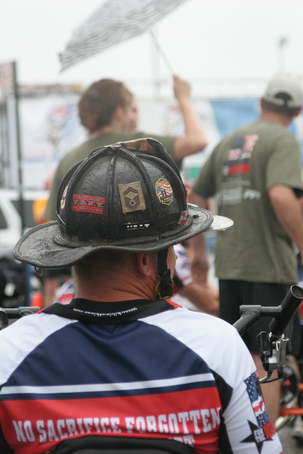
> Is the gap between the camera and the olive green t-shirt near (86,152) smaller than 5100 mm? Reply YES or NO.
YES.
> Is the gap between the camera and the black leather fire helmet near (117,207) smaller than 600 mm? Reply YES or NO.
NO.
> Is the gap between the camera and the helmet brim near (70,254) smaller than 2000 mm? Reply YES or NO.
YES.
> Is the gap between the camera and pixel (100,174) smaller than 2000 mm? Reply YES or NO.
YES.
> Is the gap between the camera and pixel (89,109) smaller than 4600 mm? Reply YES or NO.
YES.
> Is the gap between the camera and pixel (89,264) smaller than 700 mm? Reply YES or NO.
NO.
